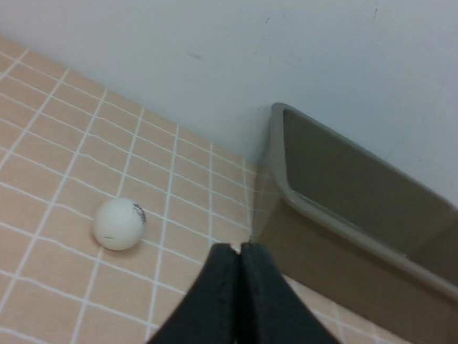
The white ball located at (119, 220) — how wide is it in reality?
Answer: Approx. 0.036 m
